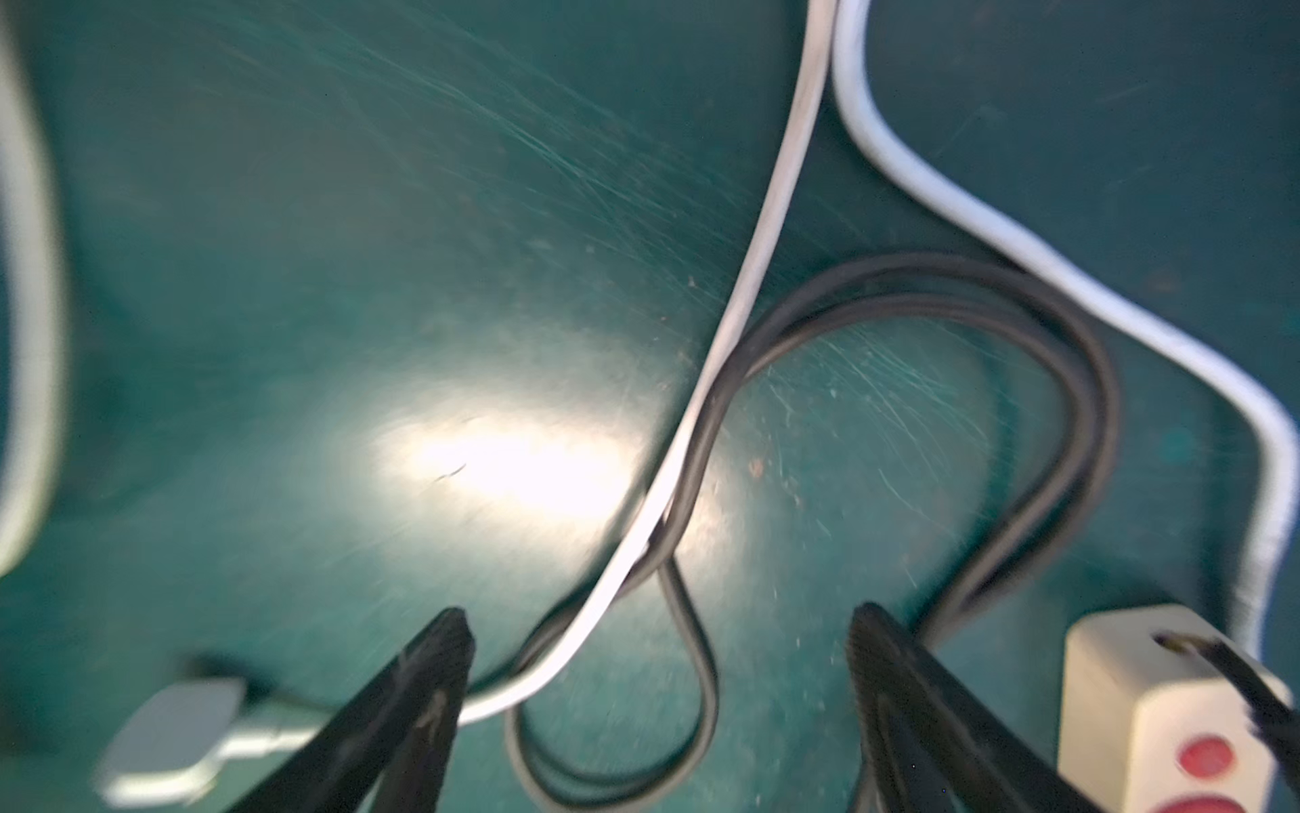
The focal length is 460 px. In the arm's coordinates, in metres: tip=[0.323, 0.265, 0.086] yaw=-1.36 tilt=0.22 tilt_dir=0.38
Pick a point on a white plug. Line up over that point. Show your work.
White plug: pixel (183, 735)
Spot straight below the gripper: (661, 485)
Error right in the picture ≈ -0.188 m
Error up in the picture ≈ -0.100 m
Picture right, in the arm's axes = (cos(yaw), sin(yaw)) = (cos(-1.36), sin(-1.36)) = (0.209, -0.978)
Picture up, in the arm's axes = (-sin(yaw), cos(yaw)) = (0.978, 0.209)
Move = error right × picture right + error up × picture up = -0.188 × (0.209, -0.978) + (-0.100) × (0.978, 0.209) = (-0.137, 0.163) m
Goal = tip + move = (0.323, 0.265) + (-0.137, 0.163) = (0.186, 0.428) m
Length of the move = √((-0.137)² + 0.163²) = 0.213 m
Lined up already (within 0.02 m)? 0.213 ≥ 0.02, so no
